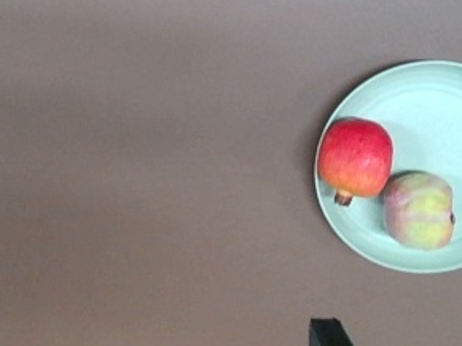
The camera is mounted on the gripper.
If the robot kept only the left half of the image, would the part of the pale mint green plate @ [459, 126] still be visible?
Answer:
no
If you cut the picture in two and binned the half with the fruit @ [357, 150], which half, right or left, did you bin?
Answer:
right
